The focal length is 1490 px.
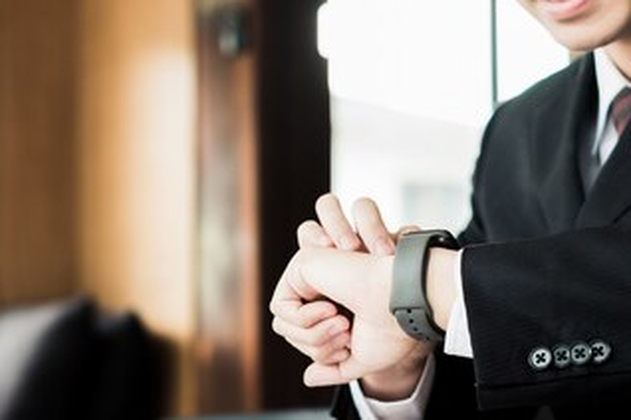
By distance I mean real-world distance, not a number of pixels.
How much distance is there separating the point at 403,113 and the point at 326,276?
4.74 m

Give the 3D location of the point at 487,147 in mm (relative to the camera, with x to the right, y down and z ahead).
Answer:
(215, -78, 1874)

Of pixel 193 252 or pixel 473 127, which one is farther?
pixel 473 127

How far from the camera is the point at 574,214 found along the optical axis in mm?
1611

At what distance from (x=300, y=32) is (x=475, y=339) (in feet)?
8.63

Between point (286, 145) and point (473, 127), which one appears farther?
point (473, 127)

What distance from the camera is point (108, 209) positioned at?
437 cm

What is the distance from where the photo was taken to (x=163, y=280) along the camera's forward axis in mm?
4091

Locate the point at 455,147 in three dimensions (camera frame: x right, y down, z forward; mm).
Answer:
(581, -260, 6214)

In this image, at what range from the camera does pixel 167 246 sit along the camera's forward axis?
407 cm

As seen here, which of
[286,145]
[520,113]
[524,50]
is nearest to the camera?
[520,113]

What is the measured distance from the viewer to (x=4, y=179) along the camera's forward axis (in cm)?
438

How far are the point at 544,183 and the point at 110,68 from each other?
9.37 feet

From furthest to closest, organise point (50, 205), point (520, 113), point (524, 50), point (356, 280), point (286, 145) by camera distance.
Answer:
1. point (524, 50)
2. point (50, 205)
3. point (286, 145)
4. point (520, 113)
5. point (356, 280)

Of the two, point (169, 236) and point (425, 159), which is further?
point (425, 159)

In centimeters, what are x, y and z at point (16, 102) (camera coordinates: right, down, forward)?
(-89, -32, 441)

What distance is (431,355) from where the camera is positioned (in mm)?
1451

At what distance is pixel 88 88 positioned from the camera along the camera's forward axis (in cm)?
449

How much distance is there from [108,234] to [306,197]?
2.85ft

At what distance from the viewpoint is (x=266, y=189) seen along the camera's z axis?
3689mm

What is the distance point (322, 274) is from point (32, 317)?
283 centimetres

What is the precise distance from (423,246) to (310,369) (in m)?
0.21

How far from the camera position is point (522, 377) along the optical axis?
1184mm
